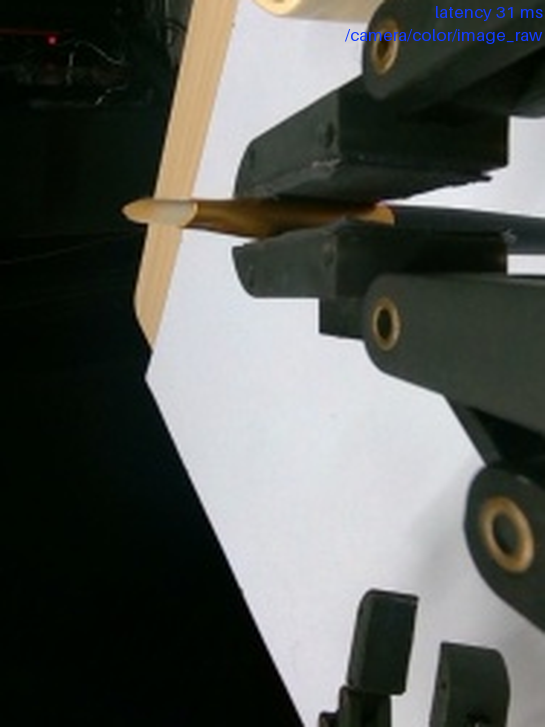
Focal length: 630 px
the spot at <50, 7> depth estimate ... 170.9 cm.
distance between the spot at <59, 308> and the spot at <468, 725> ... 146.3 cm.
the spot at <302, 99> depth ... 36.3 cm.
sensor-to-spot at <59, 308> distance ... 153.1 cm.
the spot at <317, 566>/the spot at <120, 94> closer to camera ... The spot at <317, 566>.
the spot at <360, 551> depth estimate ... 42.1 cm.
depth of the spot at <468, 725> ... 21.3 cm.
